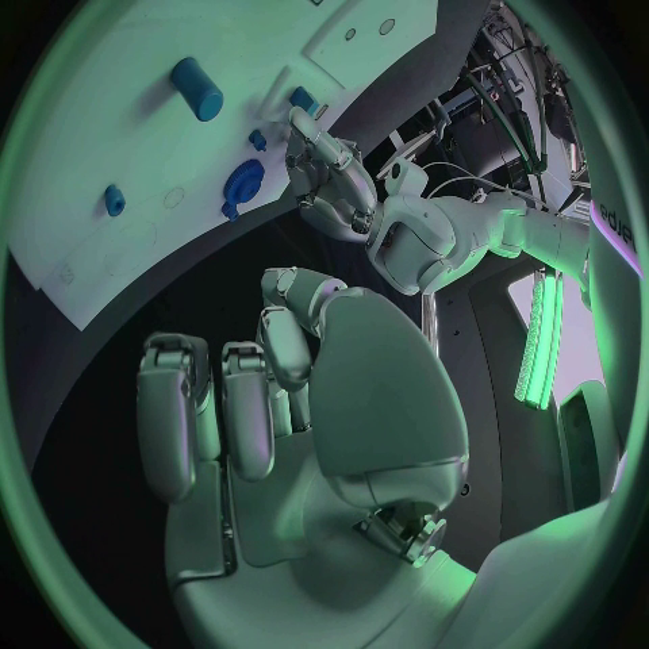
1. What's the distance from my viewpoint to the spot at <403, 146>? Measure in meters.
approx. 1.127 meters
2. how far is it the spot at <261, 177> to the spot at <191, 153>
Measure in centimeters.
approx. 11.5 centimeters
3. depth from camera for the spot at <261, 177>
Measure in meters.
approx. 0.210 meters
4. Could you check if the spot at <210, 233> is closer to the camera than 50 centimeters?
yes
